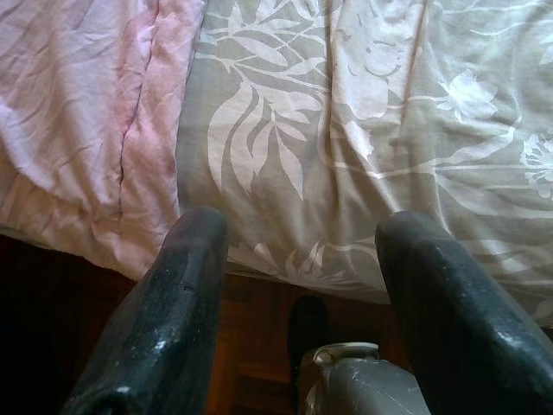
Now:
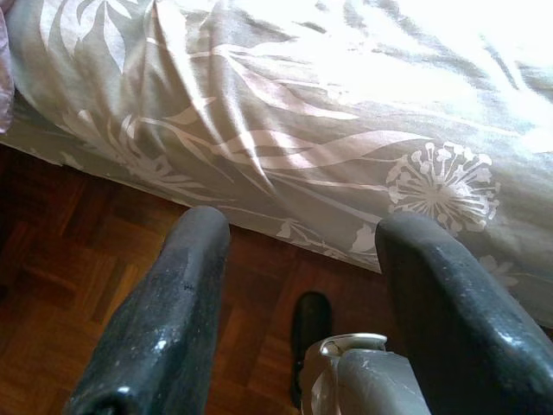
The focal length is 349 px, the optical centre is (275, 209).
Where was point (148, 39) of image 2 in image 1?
[337, 163]
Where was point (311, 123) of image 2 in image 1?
[525, 226]
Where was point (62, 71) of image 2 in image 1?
[236, 208]
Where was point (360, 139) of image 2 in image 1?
out of view
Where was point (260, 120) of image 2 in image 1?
[469, 231]
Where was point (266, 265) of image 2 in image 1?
[358, 315]
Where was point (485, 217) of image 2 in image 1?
out of view
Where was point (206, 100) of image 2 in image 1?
hidden
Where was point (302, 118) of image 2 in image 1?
[514, 222]
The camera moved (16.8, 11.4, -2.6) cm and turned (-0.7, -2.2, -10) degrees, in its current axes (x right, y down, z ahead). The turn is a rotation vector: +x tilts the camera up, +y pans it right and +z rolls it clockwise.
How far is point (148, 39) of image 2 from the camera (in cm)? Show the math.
In image 1: (337, 163)
Lens distortion: small
With the camera's turn undone = (337, 163) rotated by (0.7, 2.2, 10) degrees = (358, 171)
Disparity in x = 358 - 148 = 210 px
Pixels from centre = 358 - 275 = 83 px
Depth = (focal length * move right - pixels from centre * move ahead) / disparity = (349 * 16.8 - 83 * (-2.6)) / 210 = (5863.2 - (-215.8)) / 210 = 6079 / 210 = 28.9 cm
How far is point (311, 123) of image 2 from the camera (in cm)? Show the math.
In image 1: (525, 226)
Lens distortion: small
With the camera's turn undone = (525, 226) rotated by (0.7, 2.2, 10) degrees = (539, 268)
Disparity in x = 539 - 311 = 228 px
Pixels from centre = 539 - 275 = 264 px
Depth = (focal length * move right - pixels from centre * move ahead) / disparity = (349 * 16.8 - 264 * (-2.6)) / 228 = (5863.2 - (-686.4)) / 228 = 6549.6 / 228 = 28.7 cm
